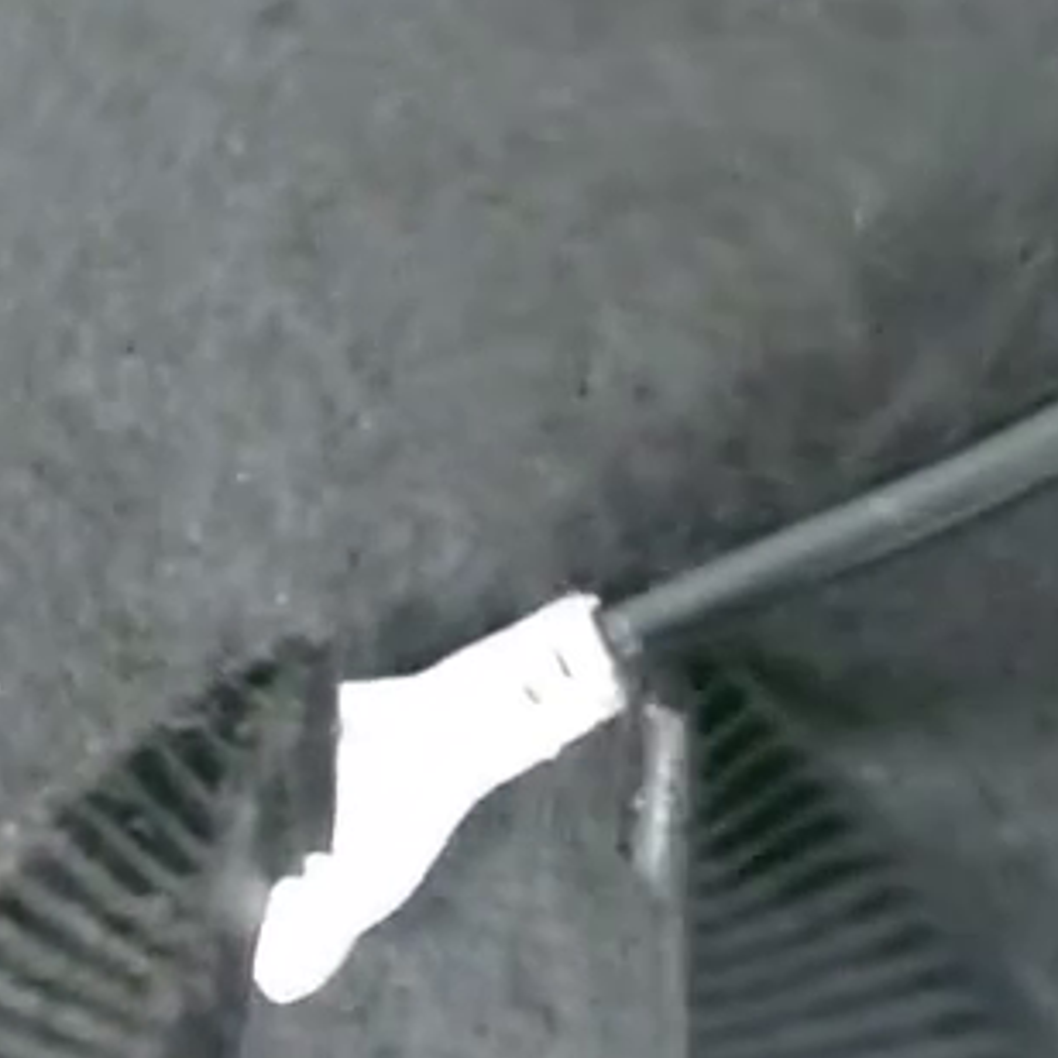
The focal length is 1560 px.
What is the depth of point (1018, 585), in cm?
9.9
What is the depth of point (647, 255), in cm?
10.0
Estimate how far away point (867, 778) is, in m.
0.105
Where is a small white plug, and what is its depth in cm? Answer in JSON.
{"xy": [434, 802], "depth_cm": 11.6}
